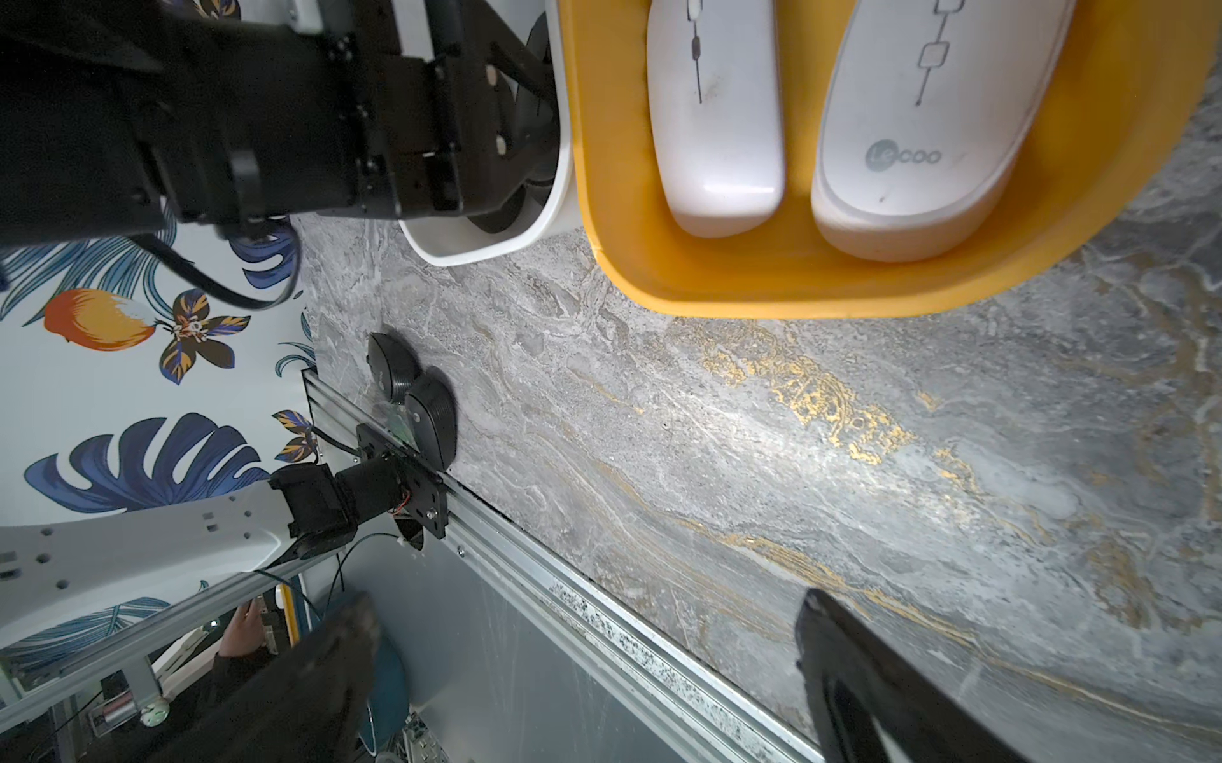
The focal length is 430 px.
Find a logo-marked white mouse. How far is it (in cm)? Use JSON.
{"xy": [925, 131], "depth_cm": 13.1}
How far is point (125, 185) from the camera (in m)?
0.117
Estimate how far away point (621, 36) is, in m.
0.184
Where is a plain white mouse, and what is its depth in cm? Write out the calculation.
Location: (714, 119)
Edge pixels: (651, 121), (782, 112)
Size in pixels = √((782 - 651)² + (121 - 112)²) = 131 px
Real size ≈ 5.4 cm
Distance = focal length · real size / size in pixels = 430 · 5.4 / 131 = 17.7 cm
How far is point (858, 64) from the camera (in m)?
0.138
